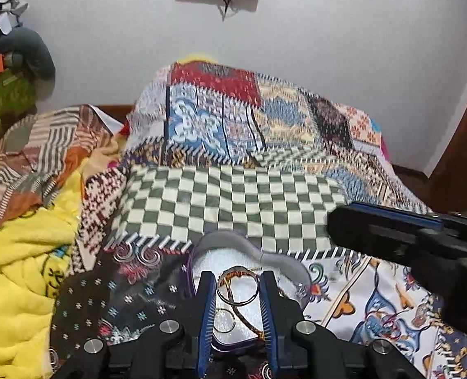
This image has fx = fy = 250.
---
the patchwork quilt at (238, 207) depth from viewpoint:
26.8 centimetres
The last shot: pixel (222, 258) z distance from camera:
20.3 centimetres
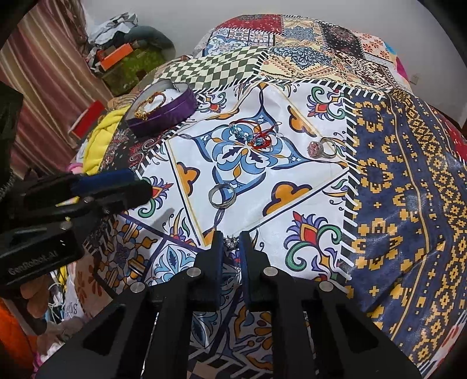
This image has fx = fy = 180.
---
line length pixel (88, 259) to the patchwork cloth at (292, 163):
22.5 centimetres
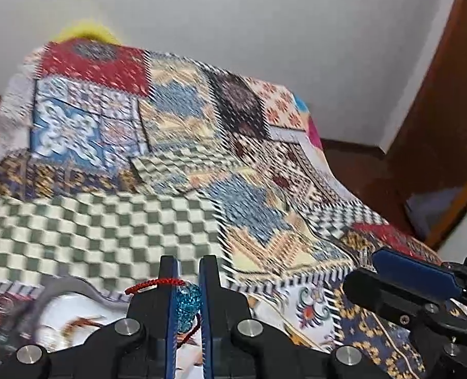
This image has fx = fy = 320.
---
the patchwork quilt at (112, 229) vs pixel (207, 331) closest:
pixel (207, 331)
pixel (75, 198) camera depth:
30.5 centimetres
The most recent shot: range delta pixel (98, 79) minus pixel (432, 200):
-100.8 centimetres
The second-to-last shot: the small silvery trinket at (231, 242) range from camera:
12.3 centimetres
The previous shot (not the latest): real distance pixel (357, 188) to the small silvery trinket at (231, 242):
11.4 centimetres
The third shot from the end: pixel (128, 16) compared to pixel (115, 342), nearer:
pixel (115, 342)
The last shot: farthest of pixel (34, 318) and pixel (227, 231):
pixel (227, 231)
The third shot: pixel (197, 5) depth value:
124.1 centimetres
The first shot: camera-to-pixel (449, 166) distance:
157.2 centimetres
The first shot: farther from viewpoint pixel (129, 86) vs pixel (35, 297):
pixel (129, 86)
